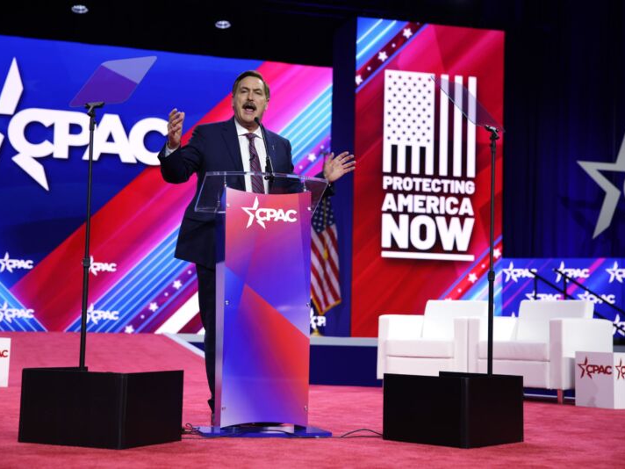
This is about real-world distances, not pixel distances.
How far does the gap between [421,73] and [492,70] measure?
0.85 m

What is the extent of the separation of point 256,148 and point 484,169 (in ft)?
20.0

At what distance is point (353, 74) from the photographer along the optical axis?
29.8 ft

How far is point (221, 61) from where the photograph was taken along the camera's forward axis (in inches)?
393

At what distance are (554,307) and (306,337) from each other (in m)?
4.05

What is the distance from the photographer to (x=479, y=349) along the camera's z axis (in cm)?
665

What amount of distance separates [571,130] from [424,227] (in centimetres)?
261

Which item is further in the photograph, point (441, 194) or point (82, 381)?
point (441, 194)

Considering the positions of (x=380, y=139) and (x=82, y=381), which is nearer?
(x=82, y=381)

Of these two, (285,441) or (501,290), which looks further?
(501,290)

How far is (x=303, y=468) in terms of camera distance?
2449 millimetres

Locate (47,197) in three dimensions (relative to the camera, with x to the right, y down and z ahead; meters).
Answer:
(-2.94, -0.41, 9.39)

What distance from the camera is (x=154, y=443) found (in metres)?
2.91

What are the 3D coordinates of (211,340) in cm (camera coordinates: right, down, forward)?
(-39, 41, 328)

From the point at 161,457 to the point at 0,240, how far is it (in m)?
7.29

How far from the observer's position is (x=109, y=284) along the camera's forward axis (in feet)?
31.3

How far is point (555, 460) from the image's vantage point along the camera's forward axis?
9.39 ft

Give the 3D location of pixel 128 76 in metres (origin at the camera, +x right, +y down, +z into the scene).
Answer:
(-0.72, -0.61, 3.30)

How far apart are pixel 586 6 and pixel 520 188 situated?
7.75ft

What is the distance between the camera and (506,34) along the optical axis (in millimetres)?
10084

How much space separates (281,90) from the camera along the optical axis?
398 inches
